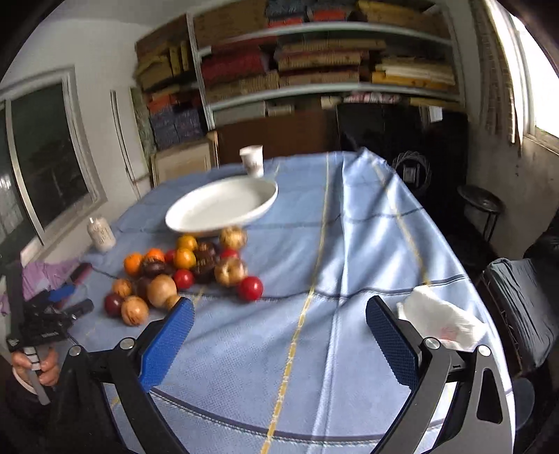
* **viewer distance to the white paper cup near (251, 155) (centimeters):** 62
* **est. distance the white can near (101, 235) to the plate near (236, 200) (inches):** 15
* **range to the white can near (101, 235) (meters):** 0.41
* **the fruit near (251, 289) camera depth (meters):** 0.25
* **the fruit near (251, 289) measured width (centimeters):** 3
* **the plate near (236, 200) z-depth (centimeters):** 50
